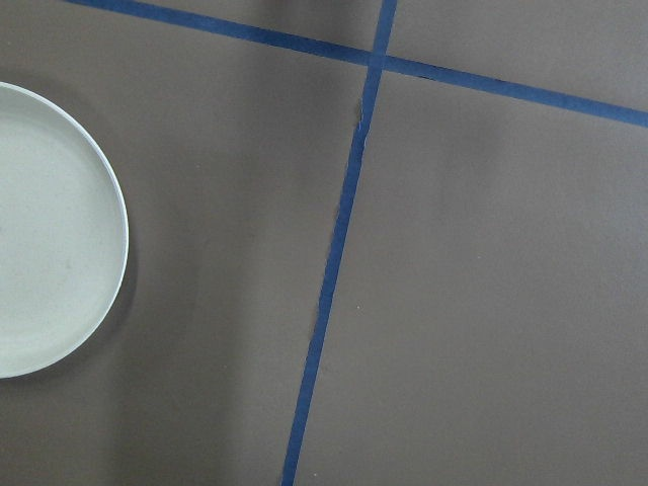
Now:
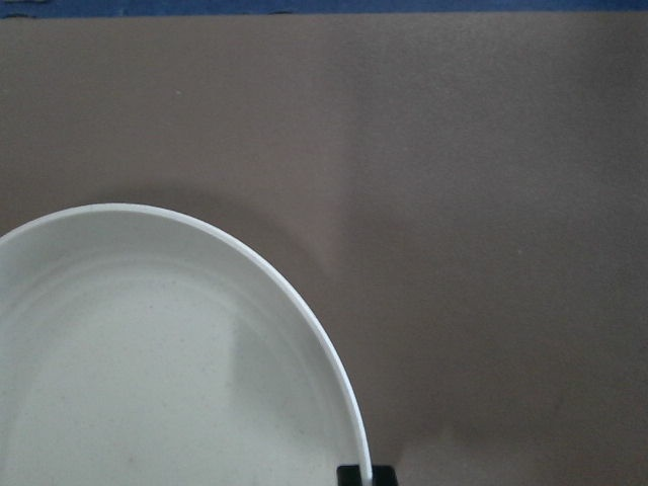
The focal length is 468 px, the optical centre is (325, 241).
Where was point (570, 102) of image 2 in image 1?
[232, 88]
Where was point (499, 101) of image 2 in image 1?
[197, 81]
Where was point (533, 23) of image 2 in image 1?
[219, 40]
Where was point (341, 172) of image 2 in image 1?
[108, 108]
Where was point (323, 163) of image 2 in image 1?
[98, 101]
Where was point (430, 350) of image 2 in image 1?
[150, 211]
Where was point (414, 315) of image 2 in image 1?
[143, 192]
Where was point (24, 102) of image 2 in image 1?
out of view
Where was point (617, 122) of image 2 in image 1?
[253, 103]
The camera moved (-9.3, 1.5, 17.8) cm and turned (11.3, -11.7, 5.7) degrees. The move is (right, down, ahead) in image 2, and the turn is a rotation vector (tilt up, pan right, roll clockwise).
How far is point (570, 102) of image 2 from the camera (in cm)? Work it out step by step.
Match in image 1: (232, 88)
Lens distortion: small
With the camera's turn undone = (232, 88) rotated by (-11.3, 11.7, -5.7) degrees = (321, 192)
Disparity in x = 321 - 570 = -249 px
Pixels from centre = 321 - 325 = -4 px
Depth = (focal length * move right - pixels from centre * move ahead) / disparity = (468 * (-9.3) - (-4) * 17.8) / (-249) = (-4352.4 - (-71.2)) / (-249) = -4281.2 / (-249) = 17.2 cm
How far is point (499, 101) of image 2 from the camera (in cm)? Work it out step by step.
Match in image 1: (197, 81)
Lens distortion: small
With the camera's turn undone = (197, 81) rotated by (-11.3, 11.7, -5.7) degrees = (289, 190)
Disparity in x = 289 - 499 = -210 px
Pixels from centre = 289 - 325 = -36 px
Depth = (focal length * move right - pixels from centre * move ahead) / disparity = (468 * (-9.3) - (-36) * 17.8) / (-210) = (-4352.4 - (-640.8)) / (-210) = -3711.6 / (-210) = 17.7 cm
